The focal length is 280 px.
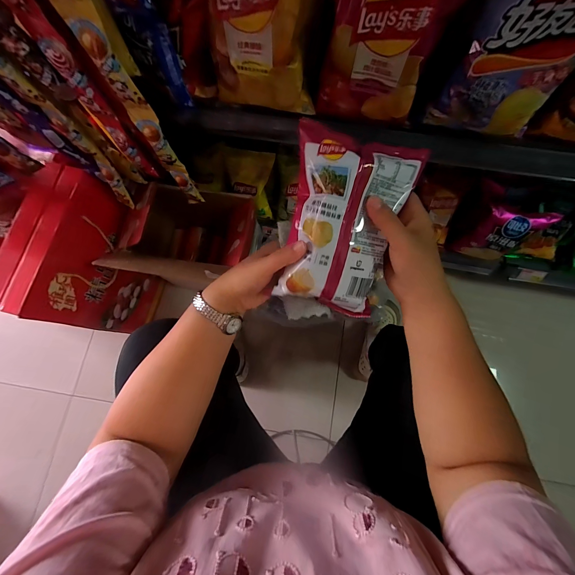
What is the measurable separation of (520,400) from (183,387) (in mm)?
1412

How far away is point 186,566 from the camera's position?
21.4cm

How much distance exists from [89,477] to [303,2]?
0.554 metres

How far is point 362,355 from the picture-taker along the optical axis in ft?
2.754

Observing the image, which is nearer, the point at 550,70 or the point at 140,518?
the point at 140,518

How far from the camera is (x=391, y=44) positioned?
33.2 cm

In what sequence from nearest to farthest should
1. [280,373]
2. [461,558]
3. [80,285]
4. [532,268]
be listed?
[461,558] < [80,285] < [532,268] < [280,373]

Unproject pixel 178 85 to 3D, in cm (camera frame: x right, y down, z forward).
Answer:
(-15.0, -27.7, 38.2)

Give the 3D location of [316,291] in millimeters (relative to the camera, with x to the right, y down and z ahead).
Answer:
(32, 5, 305)

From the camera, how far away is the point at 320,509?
287 millimetres

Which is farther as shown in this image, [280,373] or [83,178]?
[280,373]

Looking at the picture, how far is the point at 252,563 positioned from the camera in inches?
8.85

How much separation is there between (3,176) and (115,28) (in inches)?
14.27

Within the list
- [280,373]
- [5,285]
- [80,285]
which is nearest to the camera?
[5,285]

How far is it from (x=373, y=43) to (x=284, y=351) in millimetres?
1343

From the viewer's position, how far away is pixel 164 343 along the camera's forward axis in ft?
1.105

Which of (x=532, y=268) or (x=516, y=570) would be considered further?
(x=532, y=268)

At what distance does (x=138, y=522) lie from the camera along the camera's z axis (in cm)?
24.1

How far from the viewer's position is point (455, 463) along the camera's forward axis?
309 mm

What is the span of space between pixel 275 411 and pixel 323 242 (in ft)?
2.332

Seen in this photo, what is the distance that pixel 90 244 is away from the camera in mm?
584

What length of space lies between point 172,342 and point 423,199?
2.308 ft

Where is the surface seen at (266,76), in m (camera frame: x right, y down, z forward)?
(-0.029, -0.291, 0.383)
